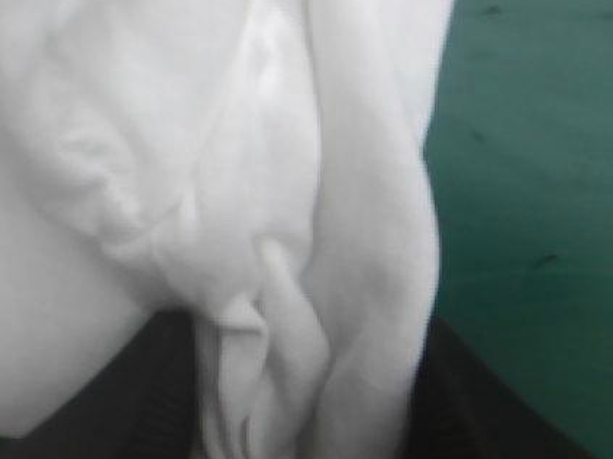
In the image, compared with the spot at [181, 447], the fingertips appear higher.
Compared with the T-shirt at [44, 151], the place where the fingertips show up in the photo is lower.
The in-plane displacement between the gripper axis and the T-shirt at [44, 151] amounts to 0.036 metres to the left and 0.040 metres up.
